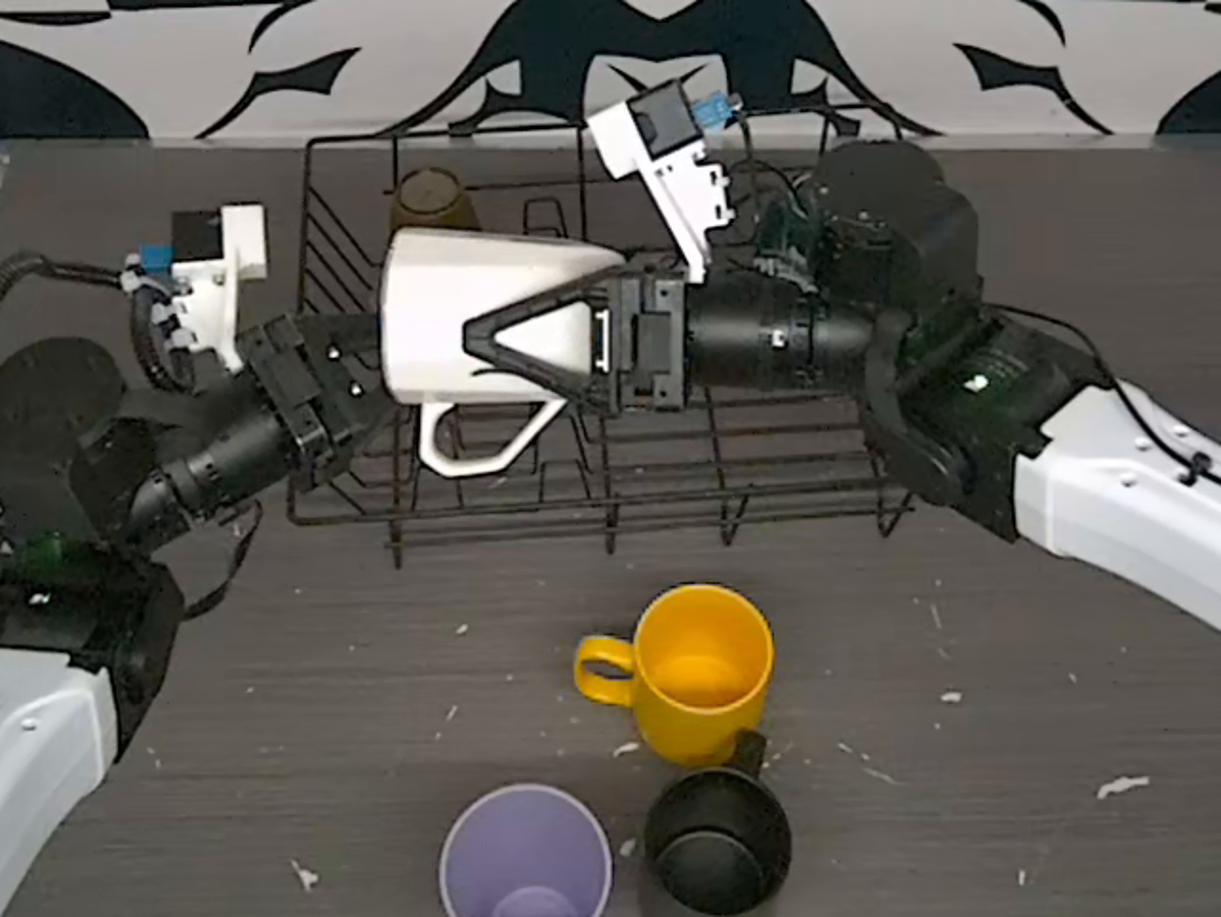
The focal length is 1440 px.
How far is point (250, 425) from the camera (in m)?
0.677
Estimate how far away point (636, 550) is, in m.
0.991
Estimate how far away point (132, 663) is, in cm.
61.5
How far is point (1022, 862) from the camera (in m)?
0.856
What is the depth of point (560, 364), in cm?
65.4
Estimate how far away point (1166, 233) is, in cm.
123.8
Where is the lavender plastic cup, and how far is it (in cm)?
(527, 868), 73.5 cm
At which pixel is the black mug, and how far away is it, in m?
(717, 847), 0.854 m
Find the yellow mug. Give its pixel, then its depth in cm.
(695, 668), 91.8 cm
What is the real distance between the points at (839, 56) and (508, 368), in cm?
65.8
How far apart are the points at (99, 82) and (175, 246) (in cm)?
57.3
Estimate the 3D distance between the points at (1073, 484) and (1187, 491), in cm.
4.2
